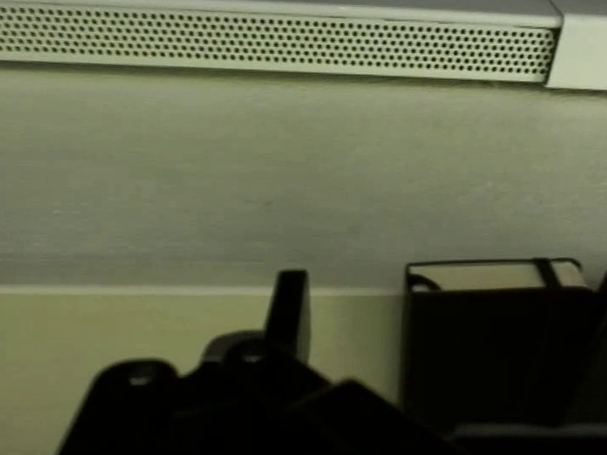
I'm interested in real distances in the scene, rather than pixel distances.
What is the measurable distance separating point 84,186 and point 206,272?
0.085m

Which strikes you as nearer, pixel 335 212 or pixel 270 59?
pixel 335 212

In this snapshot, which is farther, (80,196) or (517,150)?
(517,150)

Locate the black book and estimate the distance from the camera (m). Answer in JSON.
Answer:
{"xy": [491, 348], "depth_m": 0.242}

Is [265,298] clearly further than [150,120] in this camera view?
No

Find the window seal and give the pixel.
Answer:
(2,389)

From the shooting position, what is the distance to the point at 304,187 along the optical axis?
0.970ft

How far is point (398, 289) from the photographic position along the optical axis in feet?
0.790

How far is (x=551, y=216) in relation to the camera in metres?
0.281

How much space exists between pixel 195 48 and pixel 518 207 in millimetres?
213

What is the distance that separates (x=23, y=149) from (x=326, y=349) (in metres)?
0.181

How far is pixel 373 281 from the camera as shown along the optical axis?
24.4cm

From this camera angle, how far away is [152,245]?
261 mm

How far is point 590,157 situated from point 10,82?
0.329 metres

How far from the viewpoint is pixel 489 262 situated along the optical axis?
0.249 metres

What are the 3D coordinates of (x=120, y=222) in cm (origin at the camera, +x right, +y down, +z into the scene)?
(-7.7, -0.2, 27.3)

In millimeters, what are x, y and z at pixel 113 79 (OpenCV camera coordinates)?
(-112, -88, 385)

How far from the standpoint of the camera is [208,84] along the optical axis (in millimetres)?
383

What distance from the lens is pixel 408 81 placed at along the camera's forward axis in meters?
0.393
